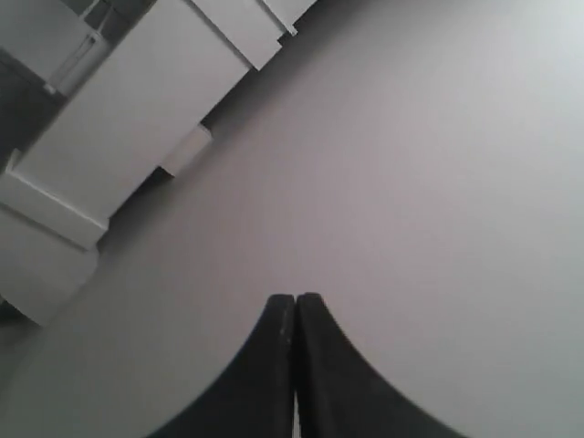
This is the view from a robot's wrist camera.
Question: Farther one, the spot at x=405, y=406 or the spot at x=105, y=253?
Answer: The spot at x=105, y=253, by depth.

Question: Give me the depth of the spot at x=341, y=171. A rough figure will do.
Answer: Around 848 mm.

Question: i need the depth for the spot at x=261, y=368
A rough figure will do.
Answer: Roughly 80 mm from the viewpoint.

Question: Let me check the distance from the spot at x=401, y=19 to the spot at x=105, y=253. A rough figure will do.
Answer: It's about 1000 mm.

Question: Of the spot at x=203, y=62 and the spot at x=401, y=19, which one is farther from the camera?
Answer: That's the spot at x=203, y=62.

Question: depth from camera for the spot at x=250, y=192
A rough figure will do.
Answer: Somewhere near 1007 mm.

Question: How far is the spot at x=250, y=192 to the spot at x=203, y=62? A rough figure will do.
Answer: Straight line: 490 mm.

Question: Straight-line distance, the spot at x=261, y=368 to the spot at x=341, y=171? A rough figure will do.
Answer: Best guess: 779 mm.

